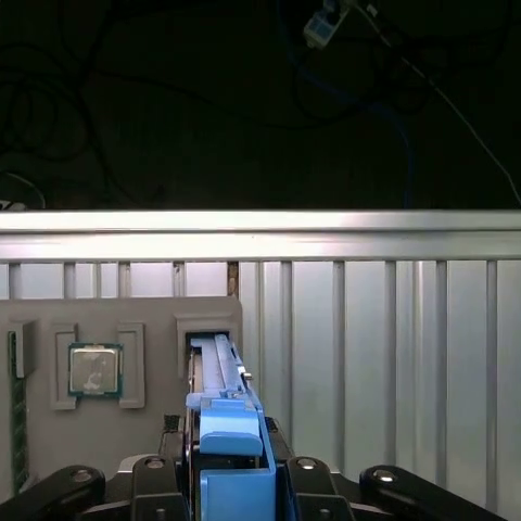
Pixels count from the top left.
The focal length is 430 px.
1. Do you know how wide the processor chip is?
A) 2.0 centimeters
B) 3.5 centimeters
B
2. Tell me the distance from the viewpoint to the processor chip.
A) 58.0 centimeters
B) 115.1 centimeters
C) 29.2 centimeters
C
